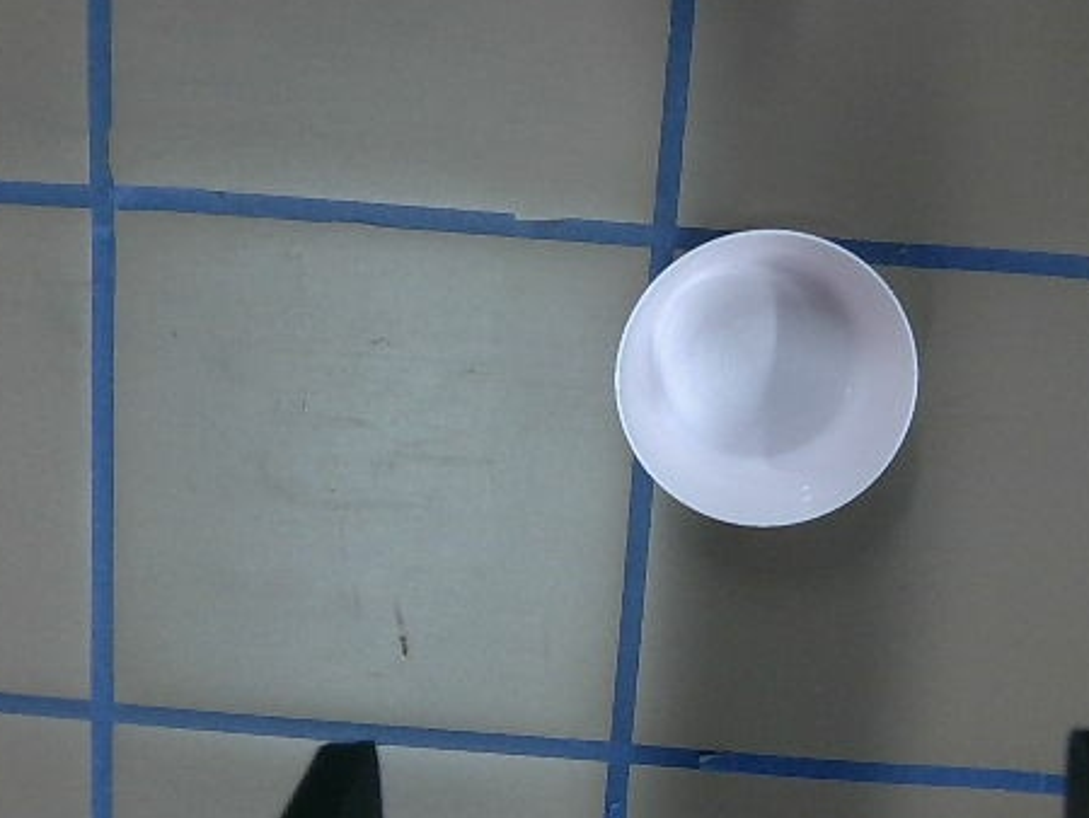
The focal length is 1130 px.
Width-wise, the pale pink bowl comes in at 118 mm.
